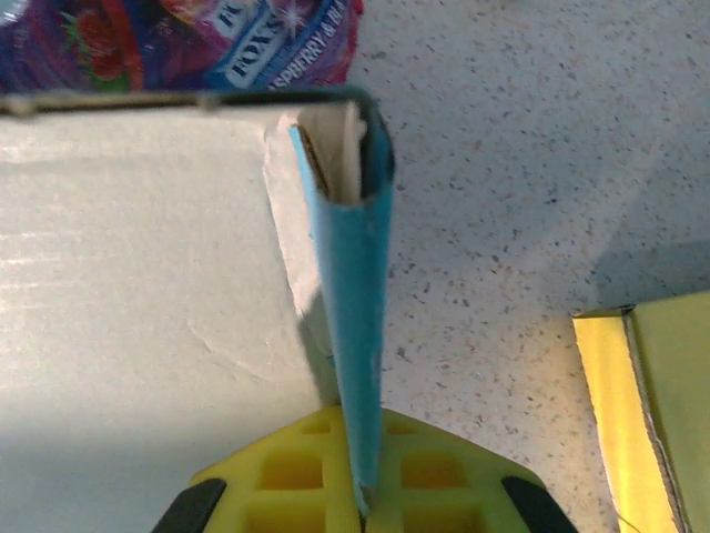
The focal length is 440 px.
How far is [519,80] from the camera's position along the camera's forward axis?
0.680 feet

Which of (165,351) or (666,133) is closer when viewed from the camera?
(165,351)

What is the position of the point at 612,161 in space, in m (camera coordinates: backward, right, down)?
(-0.213, 0.127, -0.054)

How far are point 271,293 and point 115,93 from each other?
8.7cm

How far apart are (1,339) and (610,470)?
22.1 centimetres

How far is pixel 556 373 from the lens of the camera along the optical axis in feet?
0.606

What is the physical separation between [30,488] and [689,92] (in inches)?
13.24

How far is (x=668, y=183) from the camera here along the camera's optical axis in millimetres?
219

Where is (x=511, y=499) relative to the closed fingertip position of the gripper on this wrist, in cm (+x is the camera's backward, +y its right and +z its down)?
(3.5, 1.9, -0.4)

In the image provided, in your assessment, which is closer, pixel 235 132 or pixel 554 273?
pixel 235 132

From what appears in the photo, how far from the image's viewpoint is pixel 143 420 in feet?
0.413

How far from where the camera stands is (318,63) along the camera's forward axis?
145 mm

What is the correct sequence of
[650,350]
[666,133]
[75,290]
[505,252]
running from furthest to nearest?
1. [666,133]
2. [505,252]
3. [650,350]
4. [75,290]

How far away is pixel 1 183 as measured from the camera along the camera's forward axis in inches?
4.81

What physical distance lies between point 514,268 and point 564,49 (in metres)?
0.120

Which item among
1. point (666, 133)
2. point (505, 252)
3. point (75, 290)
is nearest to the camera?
point (75, 290)

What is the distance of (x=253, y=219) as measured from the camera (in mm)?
131

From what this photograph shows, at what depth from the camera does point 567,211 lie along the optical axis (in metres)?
0.201

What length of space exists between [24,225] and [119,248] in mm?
26

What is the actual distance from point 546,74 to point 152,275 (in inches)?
7.90

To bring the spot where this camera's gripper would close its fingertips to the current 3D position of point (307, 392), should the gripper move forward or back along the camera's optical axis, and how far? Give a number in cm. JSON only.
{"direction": "forward", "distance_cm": 3.3}

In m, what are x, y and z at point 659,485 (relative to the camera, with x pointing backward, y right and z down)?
(-0.152, 0.107, 0.076)

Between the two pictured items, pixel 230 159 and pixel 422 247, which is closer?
pixel 230 159

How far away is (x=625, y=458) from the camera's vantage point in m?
0.166

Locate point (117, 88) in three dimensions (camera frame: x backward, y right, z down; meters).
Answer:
(-0.144, -0.080, -0.061)

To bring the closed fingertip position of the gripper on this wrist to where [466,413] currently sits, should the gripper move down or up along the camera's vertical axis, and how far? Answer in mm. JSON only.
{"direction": "down", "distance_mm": 22}

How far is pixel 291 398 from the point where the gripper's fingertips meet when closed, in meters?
0.039
